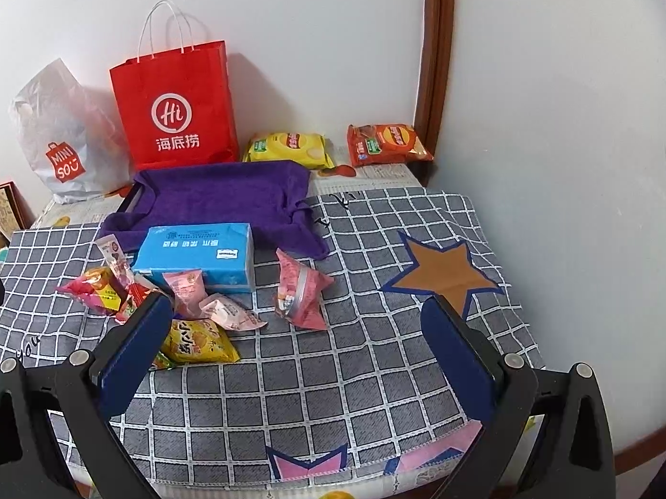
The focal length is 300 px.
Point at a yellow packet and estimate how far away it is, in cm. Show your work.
Location: (279, 146)
Edge pixels: (247, 149), (326, 151)
Span in the image = √((326 − 247)² + (151 − 149)²) = 79 px
True span ≈ 16.9 cm
Distance from the camera = focal length × true span ÷ span in the image = 300 × 16.9 ÷ 79 = 64.2 cm
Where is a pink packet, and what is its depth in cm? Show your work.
Location: (300, 286)
Edge pixels: (296, 326), (305, 265)
Span in the image = √((305 − 296)² + (326 − 265)²) = 62 px
True span ≈ 7.2 cm
Distance from the camera = focal length × true span ÷ span in the image = 300 × 7.2 ÷ 62 = 34.8 cm
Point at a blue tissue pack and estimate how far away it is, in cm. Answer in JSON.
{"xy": [220, 249], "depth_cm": 35.8}
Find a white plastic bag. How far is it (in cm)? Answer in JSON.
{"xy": [71, 140], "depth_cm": 45.4}
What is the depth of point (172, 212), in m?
0.507
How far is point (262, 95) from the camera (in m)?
0.625
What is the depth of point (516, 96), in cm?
37.2
